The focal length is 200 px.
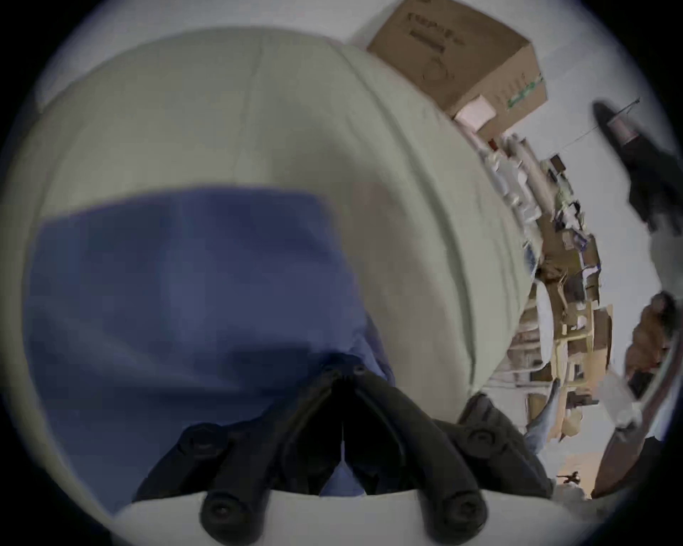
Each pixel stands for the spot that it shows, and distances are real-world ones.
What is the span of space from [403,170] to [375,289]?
152 millimetres

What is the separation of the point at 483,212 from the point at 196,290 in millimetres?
407

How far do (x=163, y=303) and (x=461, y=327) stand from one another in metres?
0.24

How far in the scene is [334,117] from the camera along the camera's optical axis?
0.620ft

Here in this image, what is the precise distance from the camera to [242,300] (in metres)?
0.10

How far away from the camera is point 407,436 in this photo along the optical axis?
1.91 inches

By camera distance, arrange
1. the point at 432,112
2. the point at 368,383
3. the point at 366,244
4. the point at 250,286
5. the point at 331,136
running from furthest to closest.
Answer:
the point at 432,112
the point at 331,136
the point at 366,244
the point at 250,286
the point at 368,383

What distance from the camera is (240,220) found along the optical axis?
0.368 feet

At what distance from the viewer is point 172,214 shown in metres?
0.09

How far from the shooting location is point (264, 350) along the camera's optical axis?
0.10 m

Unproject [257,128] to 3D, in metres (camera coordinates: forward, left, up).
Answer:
(0.140, 0.076, 0.130)

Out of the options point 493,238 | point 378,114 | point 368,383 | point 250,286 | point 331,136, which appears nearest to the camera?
point 368,383

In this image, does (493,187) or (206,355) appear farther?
(493,187)

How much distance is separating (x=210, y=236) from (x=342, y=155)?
13.8 centimetres

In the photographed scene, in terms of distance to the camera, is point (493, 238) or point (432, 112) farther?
point (432, 112)

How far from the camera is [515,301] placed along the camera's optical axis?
0.27 m

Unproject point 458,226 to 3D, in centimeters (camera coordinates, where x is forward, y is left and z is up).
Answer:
(22.5, -14.8, 6.0)

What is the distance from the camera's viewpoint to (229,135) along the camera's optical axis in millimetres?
127

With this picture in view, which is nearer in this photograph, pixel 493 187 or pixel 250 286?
pixel 250 286

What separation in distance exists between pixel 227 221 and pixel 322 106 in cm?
19.4

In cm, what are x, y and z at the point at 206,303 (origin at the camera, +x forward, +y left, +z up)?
(9.0, 7.1, -1.5)

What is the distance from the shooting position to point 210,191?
10.8 cm

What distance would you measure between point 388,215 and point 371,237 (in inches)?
1.29
